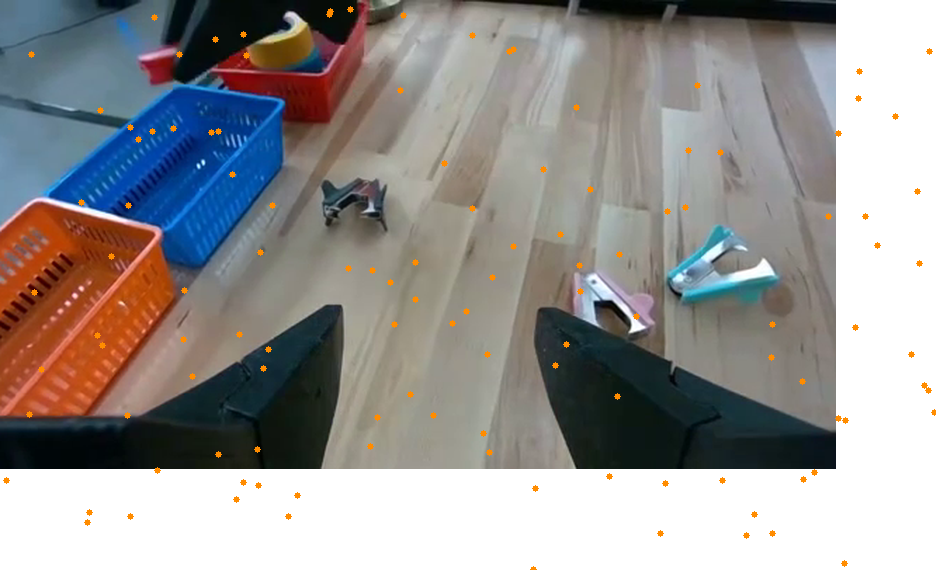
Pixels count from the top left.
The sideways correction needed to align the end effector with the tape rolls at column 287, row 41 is 0.112 m left.
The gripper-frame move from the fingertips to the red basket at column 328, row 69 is 0.075 m left, 0.075 m up and 0.335 m forward.
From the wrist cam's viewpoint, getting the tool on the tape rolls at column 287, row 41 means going up.
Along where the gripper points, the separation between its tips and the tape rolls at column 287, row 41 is 0.344 m.
